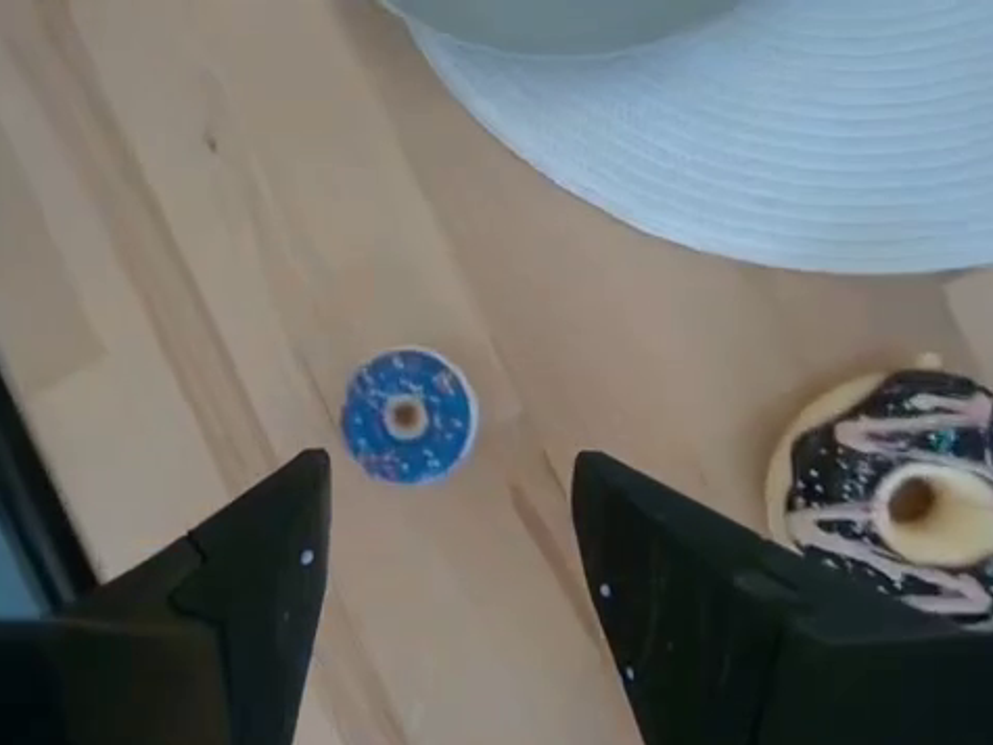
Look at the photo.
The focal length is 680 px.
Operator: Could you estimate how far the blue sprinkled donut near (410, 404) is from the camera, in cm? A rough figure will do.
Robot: It's 23 centimetres away.
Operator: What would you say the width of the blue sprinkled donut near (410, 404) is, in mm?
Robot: 46 millimetres
